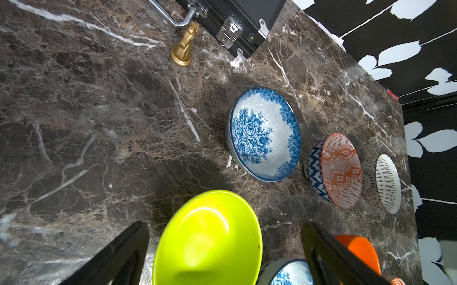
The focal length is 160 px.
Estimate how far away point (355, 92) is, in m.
0.46
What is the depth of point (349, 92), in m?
0.44
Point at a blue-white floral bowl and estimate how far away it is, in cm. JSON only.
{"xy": [262, 130], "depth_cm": 25.3}
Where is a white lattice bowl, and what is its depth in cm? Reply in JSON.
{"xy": [384, 171], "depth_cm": 36.8}
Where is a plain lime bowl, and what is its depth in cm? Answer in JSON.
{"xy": [208, 251], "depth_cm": 19.2}
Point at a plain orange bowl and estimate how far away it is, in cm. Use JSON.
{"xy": [359, 245], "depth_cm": 26.7}
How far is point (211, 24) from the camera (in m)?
0.24
